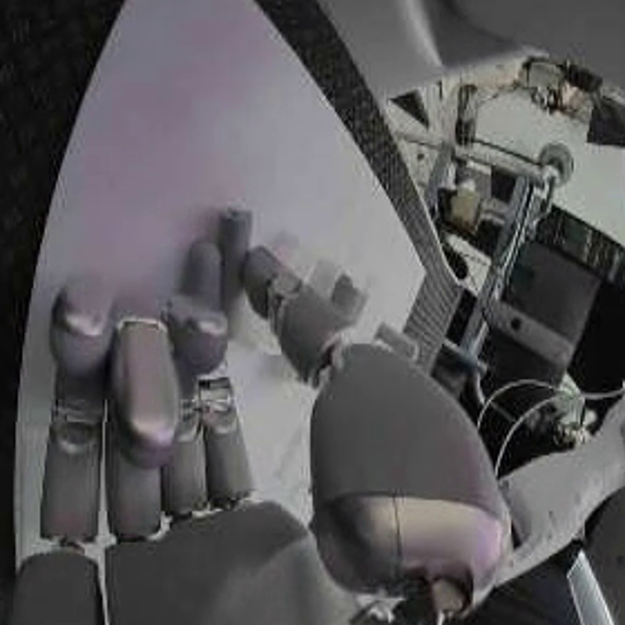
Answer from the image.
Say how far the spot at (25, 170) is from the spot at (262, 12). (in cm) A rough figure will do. about 11 cm
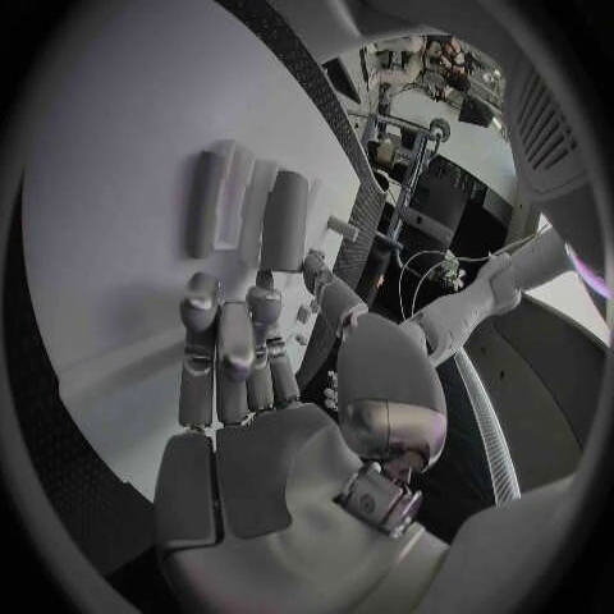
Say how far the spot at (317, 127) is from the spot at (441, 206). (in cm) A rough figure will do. about 103 cm
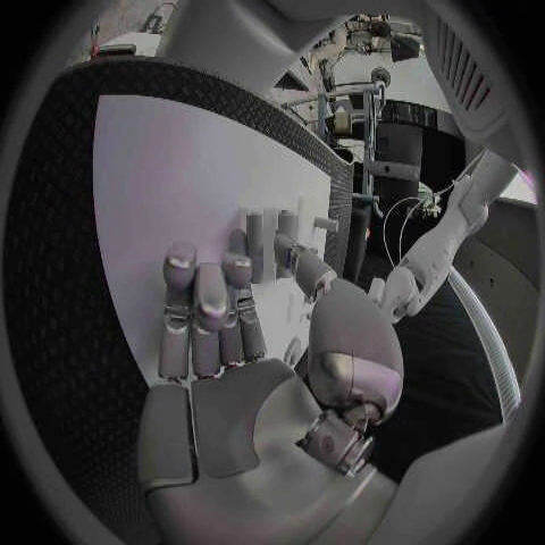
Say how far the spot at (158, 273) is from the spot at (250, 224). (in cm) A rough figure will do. about 8 cm
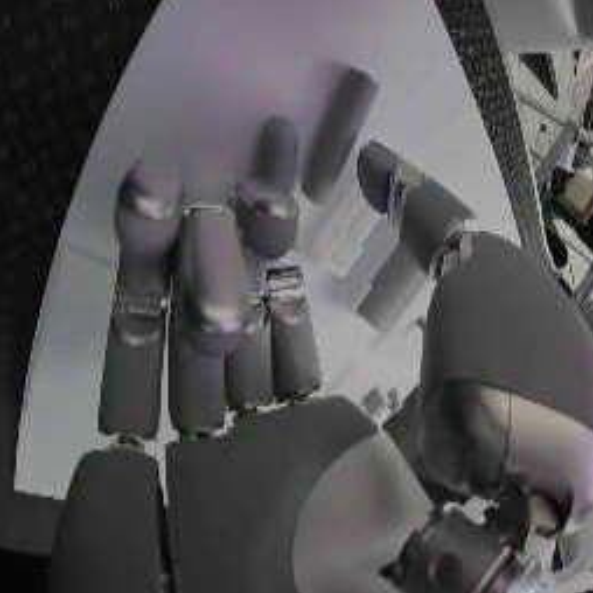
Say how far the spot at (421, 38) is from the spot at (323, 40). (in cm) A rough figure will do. about 5 cm
